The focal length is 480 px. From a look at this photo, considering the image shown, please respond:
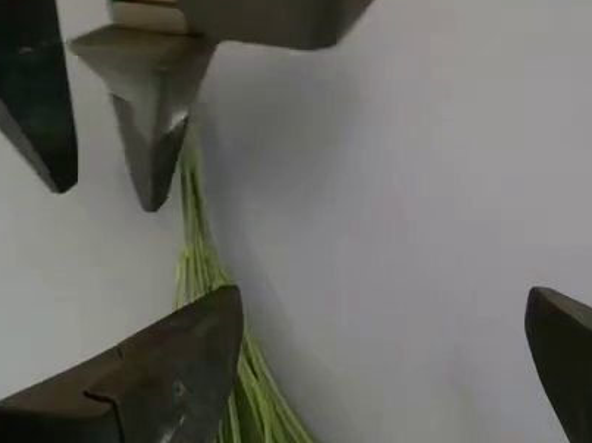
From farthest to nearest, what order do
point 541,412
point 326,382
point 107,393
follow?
1. point 326,382
2. point 541,412
3. point 107,393

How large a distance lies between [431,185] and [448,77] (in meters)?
0.045

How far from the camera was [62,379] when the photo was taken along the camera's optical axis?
6.8 centimetres

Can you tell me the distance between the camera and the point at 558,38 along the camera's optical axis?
0.580ft

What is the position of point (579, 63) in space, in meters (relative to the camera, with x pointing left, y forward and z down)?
(-0.109, 0.173, -0.061)

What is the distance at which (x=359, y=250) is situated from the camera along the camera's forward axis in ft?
0.612

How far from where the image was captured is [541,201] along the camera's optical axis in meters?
0.170

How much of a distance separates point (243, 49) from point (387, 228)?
0.104 meters

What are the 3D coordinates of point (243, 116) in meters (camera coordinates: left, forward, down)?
(0.022, 0.211, -0.046)

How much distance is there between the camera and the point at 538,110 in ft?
0.574

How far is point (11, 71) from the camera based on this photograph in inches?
6.31

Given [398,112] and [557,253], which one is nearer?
[557,253]

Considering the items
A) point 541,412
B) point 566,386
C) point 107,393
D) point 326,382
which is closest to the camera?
point 107,393

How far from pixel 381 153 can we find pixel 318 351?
0.082 metres

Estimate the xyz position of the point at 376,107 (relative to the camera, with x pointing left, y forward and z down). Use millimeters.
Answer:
(-33, 194, -47)

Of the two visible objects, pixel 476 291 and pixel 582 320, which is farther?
pixel 476 291

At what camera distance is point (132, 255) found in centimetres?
21.5

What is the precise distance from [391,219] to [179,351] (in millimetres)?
124

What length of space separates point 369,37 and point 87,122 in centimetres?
13.5

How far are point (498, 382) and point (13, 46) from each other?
0.644ft

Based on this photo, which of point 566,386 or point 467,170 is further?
point 467,170

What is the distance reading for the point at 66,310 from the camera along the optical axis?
0.221 m

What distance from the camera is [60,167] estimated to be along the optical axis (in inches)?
7.30
